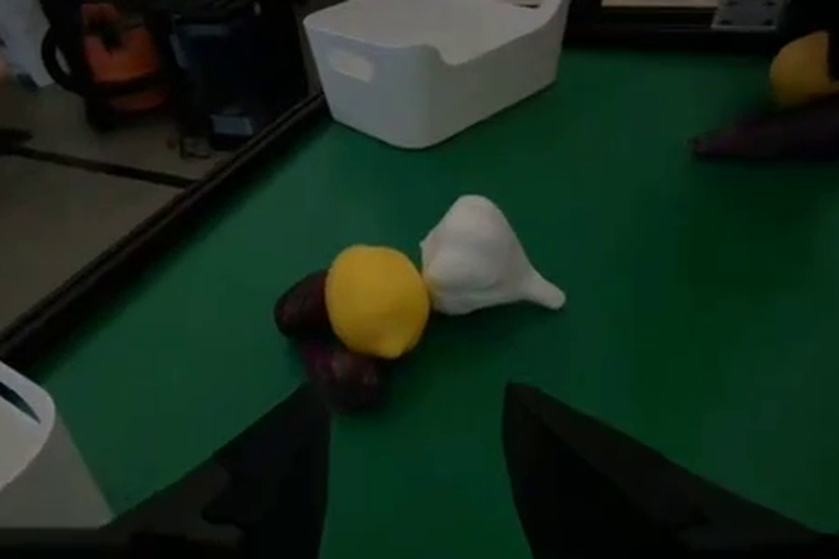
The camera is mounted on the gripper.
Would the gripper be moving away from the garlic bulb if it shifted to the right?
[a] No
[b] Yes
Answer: [a]
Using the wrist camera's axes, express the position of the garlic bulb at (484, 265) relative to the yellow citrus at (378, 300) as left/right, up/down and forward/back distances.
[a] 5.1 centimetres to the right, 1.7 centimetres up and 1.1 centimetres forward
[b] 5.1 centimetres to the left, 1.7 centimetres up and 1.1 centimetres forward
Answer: [a]
